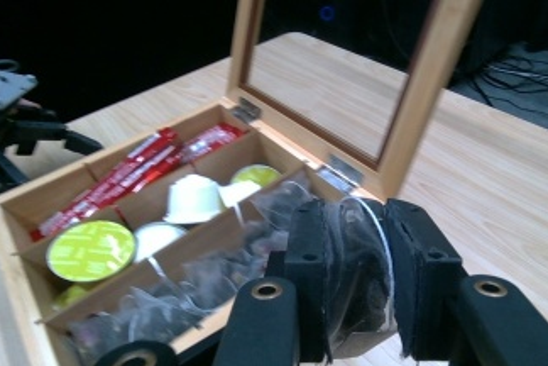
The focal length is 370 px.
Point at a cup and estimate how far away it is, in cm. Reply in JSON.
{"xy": [193, 195], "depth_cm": 29.1}
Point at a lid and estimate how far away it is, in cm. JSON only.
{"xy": [92, 249], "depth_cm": 25.8}
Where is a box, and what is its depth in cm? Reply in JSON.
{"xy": [293, 139], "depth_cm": 32.6}
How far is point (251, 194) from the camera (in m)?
0.302
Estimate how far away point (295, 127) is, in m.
0.324
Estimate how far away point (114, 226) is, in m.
0.277
